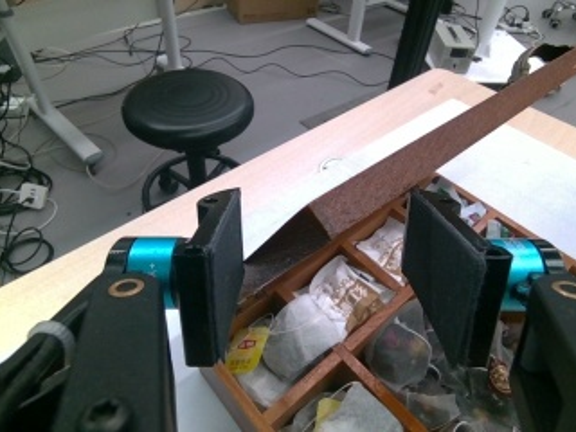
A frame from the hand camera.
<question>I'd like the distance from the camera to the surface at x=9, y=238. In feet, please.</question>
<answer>approximately 3.8 feet</answer>
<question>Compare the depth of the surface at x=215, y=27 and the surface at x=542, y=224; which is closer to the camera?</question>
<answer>the surface at x=542, y=224</answer>
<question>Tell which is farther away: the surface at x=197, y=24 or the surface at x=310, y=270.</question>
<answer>the surface at x=197, y=24</answer>
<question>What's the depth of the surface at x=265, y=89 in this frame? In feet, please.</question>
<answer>approximately 5.9 feet</answer>
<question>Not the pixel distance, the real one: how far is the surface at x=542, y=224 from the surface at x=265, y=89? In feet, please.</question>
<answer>approximately 5.2 feet</answer>
